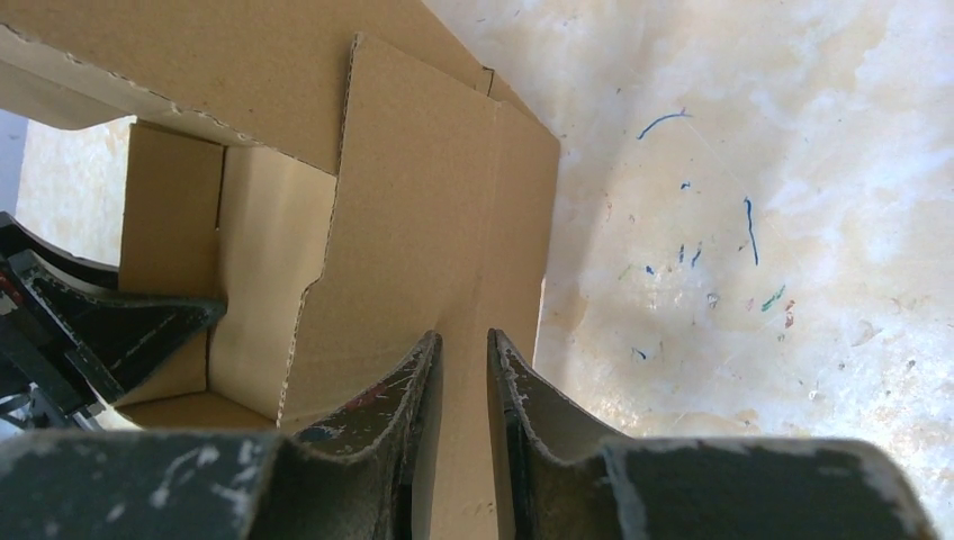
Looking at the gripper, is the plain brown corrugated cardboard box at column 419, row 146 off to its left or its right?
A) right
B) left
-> B)
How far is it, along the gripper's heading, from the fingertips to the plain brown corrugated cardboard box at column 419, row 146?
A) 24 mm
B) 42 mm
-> B)
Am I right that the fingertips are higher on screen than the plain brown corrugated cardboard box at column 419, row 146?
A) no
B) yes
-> A)
